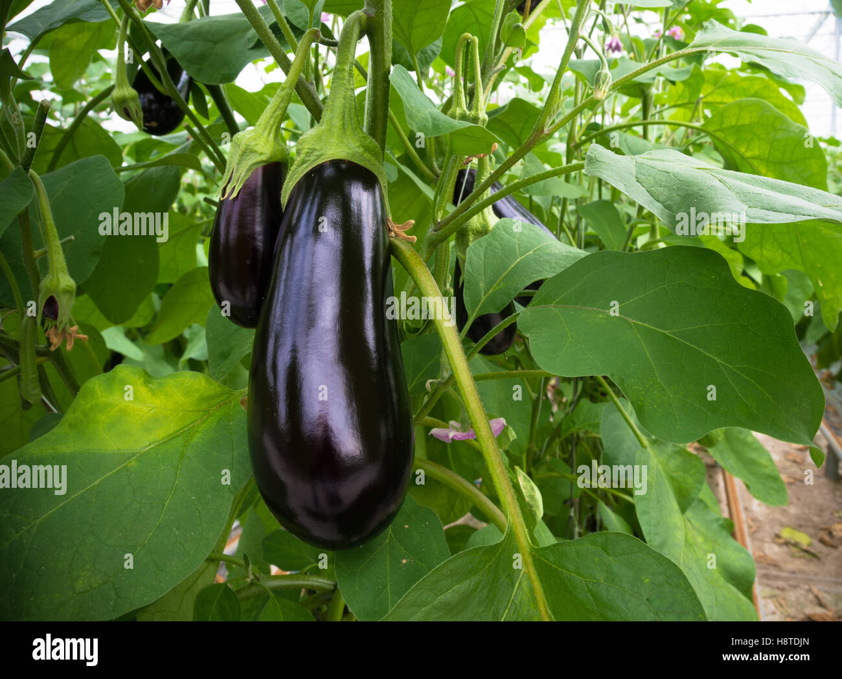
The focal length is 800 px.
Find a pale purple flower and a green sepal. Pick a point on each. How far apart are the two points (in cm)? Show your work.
Pale purple flower: pixel (468, 434), depth ≈ 48.8 cm
Green sepal: pixel (339, 122), depth ≈ 37.1 cm
Gap across the image ≈ 17.2 cm
Depth gap = 48.8 − 37.1 = 11.7 cm
Total distance = √(gap across the image² + depth gap²) = √(17.2² + 11.7²) = 20.8 cm
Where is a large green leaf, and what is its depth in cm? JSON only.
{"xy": [563, 580], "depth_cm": 36.4}
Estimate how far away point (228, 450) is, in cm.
39.1
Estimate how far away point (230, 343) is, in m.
0.497
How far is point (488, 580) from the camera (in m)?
0.364
